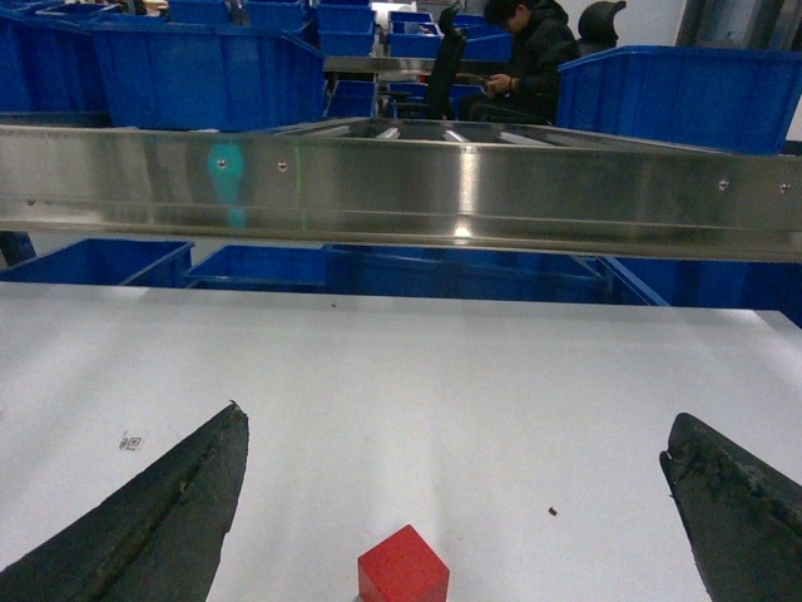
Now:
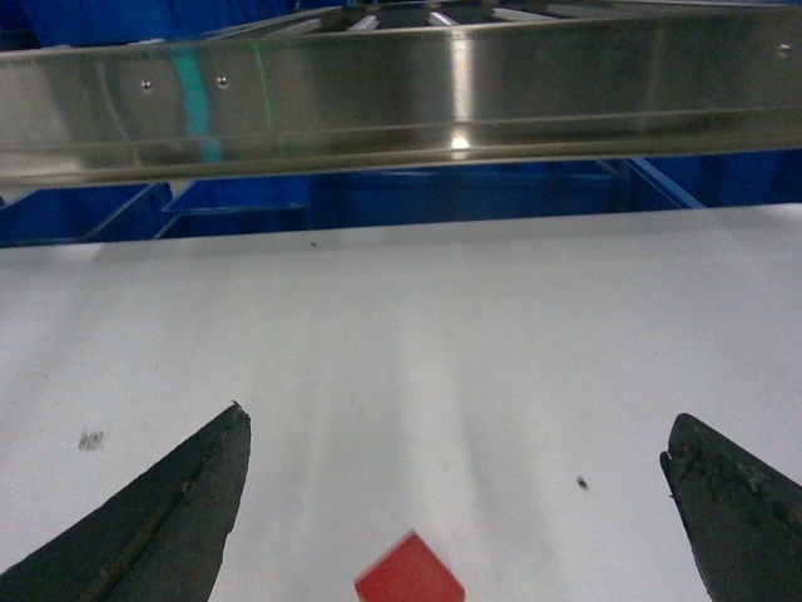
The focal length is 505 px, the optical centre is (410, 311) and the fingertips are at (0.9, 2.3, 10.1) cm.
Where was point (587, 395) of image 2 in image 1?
[562, 444]
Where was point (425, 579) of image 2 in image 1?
[418, 561]
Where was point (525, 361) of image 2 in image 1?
[510, 413]
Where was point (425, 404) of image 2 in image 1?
[421, 438]
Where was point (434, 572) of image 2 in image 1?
[424, 551]
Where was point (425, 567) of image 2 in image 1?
[418, 546]
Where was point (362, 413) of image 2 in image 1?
[368, 440]
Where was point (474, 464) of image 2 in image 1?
[460, 489]
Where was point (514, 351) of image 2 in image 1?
[500, 404]
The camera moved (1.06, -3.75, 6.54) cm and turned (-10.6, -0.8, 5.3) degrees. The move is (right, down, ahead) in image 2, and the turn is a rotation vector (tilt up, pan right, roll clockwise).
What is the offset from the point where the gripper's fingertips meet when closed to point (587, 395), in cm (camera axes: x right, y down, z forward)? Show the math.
Match in image 1: (562, 444)
Lens distortion: small
Without the rotation = (562, 444) rotated by (10.6, 0.8, -5.3) degrees = (572, 334)
Disparity in y = 334 - 395 = -61 px
Pixels from centre = 334 - 311 = 23 px
Depth = (focal length · move down - pixels from centre · move ahead) / disparity = (505 · (-3.75) - 23 · 6.54) / (-61) = (-1893.75 - 150.42) / (-61) = -2044.17 / (-61) = 33.5 cm
Right of the camera = (x - centre x) · depth / focal length = (587 - 410) · 33.5 / 505 = 11.7 cm
Down from the camera = (y - centre y) · depth / focal length = (395 - 311) · 33.5 / 505 = 5.6 cm
Offset = (right, down, depth) - fingertips = (11.7, 5.6, 33.5) - (0.9, 2.3, 10.1) = (10.8, 3.3, 23.4) cm
Between the fingers? no
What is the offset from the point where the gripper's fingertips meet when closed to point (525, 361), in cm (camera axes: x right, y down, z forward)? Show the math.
Match in image 1: (510, 413)
Lens distortion: small
Without the rotation = (510, 413) rotated by (10.6, 0.8, -5.3) degrees = (520, 309)
Disparity in y = 309 - 361 = -52 px
Pixels from centre = 309 - 311 = -2 px
Depth = (focal length · move down - pixels from centre · move ahead) / disparity = (505 · (-3.75) - (-2) · 6.54) / (-52) = (-1893.75 - (-13.08)) / (-52) = -1880.67 / (-52) = 36.2 cm
Right of the camera = (x - centre x) · depth / focal length = (525 - 410) · 36.2 / 505 = 8.2 cm
Down from the camera = (y - centre y) · depth / focal length = (361 - 311) · 36.2 / 505 = 3.6 cm
Offset = (right, down, depth) - fingertips = (8.2, 3.6, 36.2) - (0.9, 2.3, 10.1) = (7.3, 1.3, 26.1) cm
Between the fingers? no
